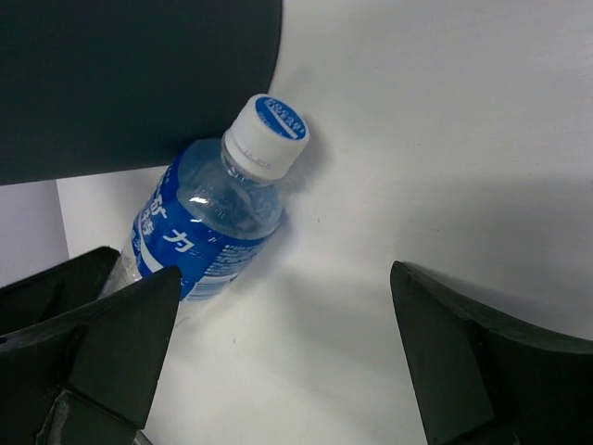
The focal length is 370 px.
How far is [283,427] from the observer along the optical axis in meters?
0.231

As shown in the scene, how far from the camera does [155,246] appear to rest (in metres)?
0.168

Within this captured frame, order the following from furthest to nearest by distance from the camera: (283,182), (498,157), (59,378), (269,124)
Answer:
(283,182)
(269,124)
(498,157)
(59,378)

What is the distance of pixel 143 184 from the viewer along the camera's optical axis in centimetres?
32.2

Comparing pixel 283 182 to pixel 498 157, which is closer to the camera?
pixel 498 157

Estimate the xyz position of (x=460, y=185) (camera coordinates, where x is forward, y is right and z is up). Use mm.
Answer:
(132, 59, 14)

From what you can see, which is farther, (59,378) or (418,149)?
(418,149)

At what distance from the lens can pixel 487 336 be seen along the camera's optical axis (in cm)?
7.6

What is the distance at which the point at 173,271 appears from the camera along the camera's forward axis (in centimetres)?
14.3

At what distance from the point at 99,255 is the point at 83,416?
180mm

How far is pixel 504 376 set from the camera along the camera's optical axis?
0.226 feet

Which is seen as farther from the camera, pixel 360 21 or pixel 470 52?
pixel 360 21

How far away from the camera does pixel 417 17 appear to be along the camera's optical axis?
0.437 ft

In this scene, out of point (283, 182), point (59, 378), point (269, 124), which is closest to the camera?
point (59, 378)

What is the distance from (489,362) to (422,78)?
0.338 ft

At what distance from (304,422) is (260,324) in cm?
6.3

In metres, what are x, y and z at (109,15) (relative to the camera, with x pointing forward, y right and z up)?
(0.124, -0.065, 0.072)

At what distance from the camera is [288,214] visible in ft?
0.647

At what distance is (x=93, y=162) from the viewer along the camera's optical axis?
0.165 meters

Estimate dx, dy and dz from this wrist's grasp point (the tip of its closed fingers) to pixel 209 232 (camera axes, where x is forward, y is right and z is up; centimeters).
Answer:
(0.8, -3.3, 1.6)

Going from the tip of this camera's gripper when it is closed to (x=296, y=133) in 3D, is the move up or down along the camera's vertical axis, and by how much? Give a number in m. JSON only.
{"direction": "up", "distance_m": 0.057}

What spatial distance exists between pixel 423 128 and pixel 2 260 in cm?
62.9

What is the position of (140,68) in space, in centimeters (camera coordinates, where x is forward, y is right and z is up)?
(14.1, -6.1, 6.1)

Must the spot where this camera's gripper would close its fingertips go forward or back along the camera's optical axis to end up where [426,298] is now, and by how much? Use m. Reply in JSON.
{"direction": "back", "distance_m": 0.040}

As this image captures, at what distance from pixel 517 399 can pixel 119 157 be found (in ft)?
0.573

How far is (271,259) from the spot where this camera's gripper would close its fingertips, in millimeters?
65

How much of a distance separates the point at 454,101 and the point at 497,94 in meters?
0.014
